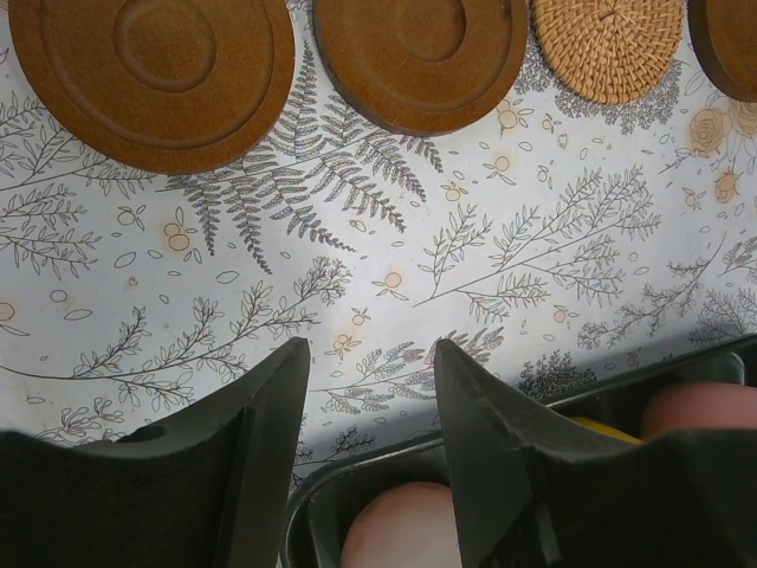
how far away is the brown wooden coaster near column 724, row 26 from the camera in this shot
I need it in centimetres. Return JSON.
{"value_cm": 26.8}

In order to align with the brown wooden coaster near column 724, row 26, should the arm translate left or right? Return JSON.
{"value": "right"}

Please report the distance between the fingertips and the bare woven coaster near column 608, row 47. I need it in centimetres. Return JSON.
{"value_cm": 22.8}

